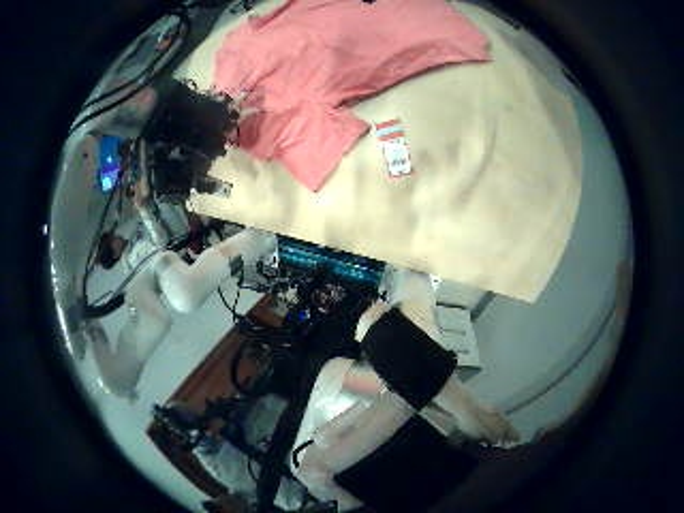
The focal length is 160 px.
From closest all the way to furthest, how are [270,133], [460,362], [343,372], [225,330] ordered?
1. [343,372]
2. [270,133]
3. [460,362]
4. [225,330]

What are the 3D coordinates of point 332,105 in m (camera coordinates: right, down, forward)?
(-0.007, -0.232, 0.199)

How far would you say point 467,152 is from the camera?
0.181 meters

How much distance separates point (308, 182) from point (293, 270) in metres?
0.314

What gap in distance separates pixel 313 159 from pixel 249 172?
189 mm

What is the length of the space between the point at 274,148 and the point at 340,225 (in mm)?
206

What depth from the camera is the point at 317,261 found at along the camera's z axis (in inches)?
18.25

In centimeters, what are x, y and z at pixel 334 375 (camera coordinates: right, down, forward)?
(-0.3, 15.1, 16.8)

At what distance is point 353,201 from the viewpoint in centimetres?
29.4

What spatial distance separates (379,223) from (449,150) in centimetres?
17.7

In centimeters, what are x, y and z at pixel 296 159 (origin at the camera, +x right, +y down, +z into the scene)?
(-8.0, -18.2, 28.2)

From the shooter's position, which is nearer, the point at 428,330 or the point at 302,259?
the point at 428,330

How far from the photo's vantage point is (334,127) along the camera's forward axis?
0.765 feet

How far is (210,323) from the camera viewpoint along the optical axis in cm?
123.3

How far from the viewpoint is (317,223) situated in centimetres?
34.6

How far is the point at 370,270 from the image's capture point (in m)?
0.408

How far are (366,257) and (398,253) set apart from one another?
101mm

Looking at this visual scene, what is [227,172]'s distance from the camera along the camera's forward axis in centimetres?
36.7

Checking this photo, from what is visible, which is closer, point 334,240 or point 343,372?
point 343,372

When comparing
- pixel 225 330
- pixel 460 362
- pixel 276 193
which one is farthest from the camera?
pixel 225 330

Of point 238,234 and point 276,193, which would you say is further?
point 238,234

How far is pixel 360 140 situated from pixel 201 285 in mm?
423

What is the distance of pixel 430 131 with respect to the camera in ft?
0.621
